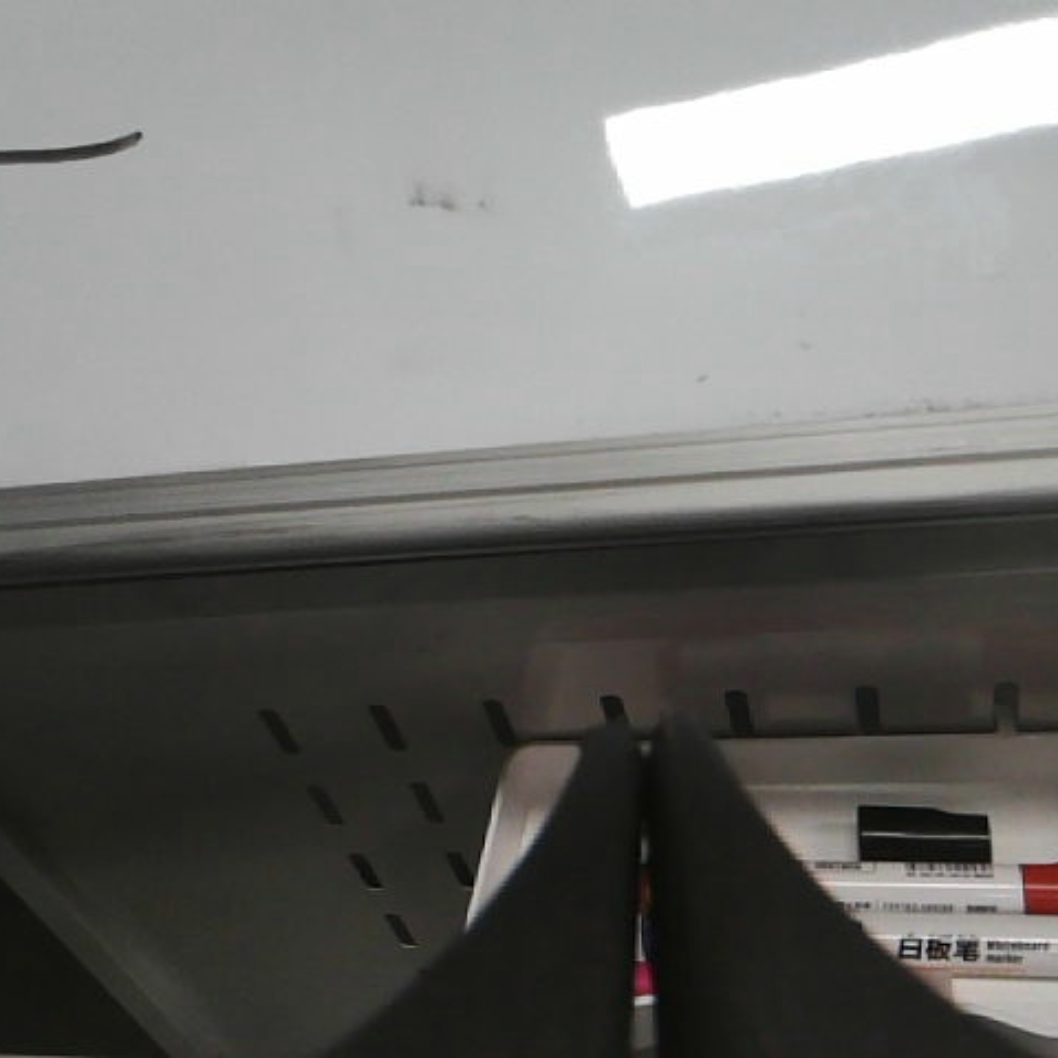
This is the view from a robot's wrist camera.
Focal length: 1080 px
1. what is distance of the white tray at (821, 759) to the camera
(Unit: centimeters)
~34.4 centimeters.
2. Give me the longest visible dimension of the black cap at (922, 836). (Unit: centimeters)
~3.7 centimeters.
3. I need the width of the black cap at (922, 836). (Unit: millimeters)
~15 millimeters.
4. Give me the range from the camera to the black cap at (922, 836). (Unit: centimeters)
~32.1 centimeters.
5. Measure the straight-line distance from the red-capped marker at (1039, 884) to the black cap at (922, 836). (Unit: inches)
~1.3 inches.
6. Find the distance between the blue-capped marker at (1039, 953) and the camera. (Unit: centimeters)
~29.2 centimeters.
